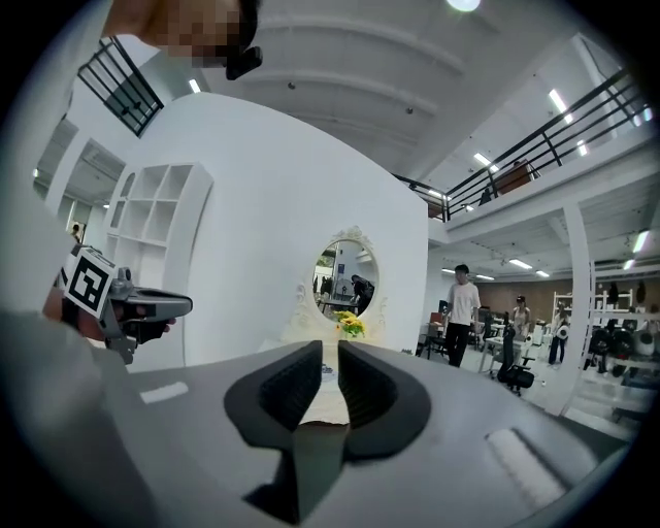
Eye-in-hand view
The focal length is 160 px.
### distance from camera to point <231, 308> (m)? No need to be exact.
about 1.02 meters

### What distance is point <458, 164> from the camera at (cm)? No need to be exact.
about 324 centimeters

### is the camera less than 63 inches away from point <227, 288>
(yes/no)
yes

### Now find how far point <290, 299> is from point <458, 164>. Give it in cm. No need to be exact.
about 552 centimeters

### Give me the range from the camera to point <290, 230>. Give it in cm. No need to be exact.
about 106 centimeters

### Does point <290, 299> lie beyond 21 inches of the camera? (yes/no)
yes

